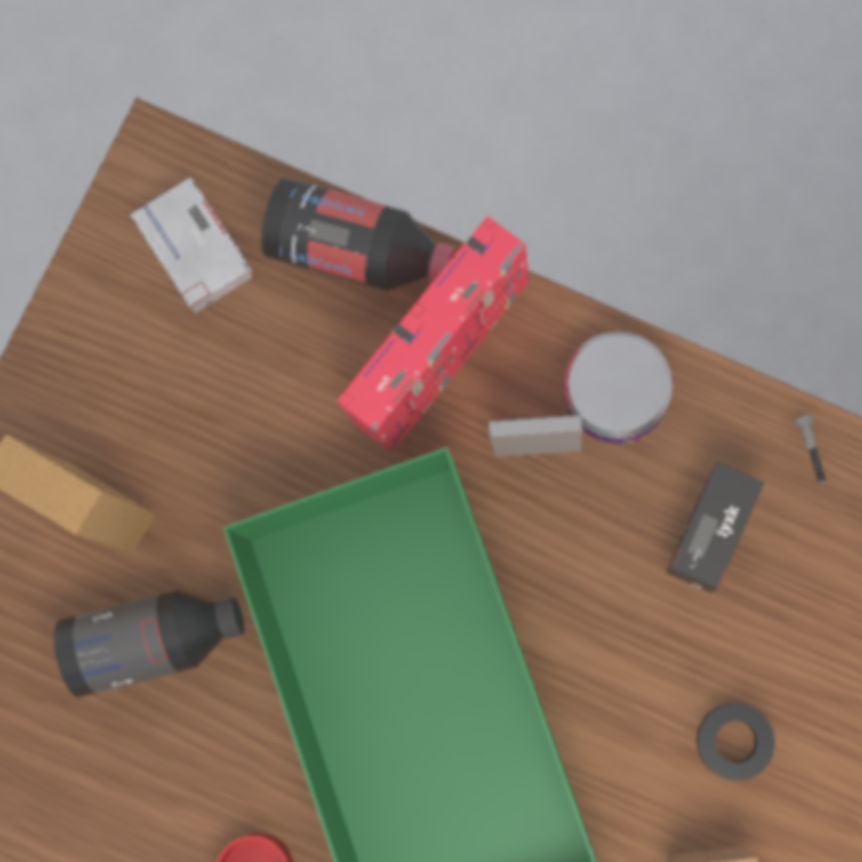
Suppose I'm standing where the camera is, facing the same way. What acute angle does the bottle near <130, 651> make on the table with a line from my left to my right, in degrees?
13
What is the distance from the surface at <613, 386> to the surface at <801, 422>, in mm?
154
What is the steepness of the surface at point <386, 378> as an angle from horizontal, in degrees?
0
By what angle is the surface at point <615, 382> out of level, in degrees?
0
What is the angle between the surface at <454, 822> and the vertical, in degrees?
90
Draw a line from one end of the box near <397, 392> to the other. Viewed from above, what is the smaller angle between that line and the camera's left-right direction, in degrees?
51
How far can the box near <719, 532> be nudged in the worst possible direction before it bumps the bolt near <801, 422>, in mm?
48
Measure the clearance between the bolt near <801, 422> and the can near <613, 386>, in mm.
101
